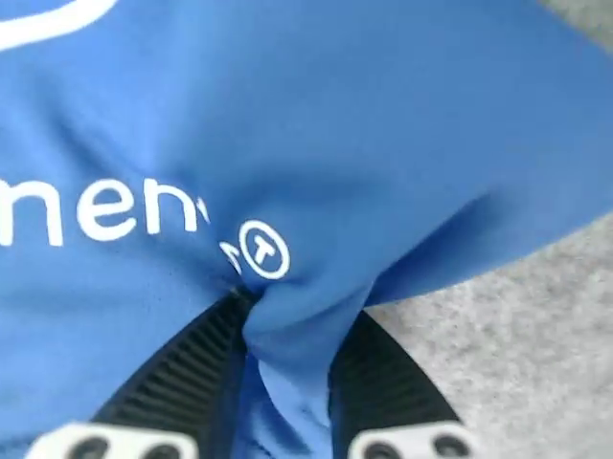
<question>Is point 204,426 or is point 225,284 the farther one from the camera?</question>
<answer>Looks like point 225,284.</answer>
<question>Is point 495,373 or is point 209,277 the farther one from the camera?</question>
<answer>Looks like point 495,373.</answer>
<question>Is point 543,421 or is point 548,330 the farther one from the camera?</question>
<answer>Looks like point 543,421.</answer>
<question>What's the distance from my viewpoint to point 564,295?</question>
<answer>132mm from the camera.</answer>
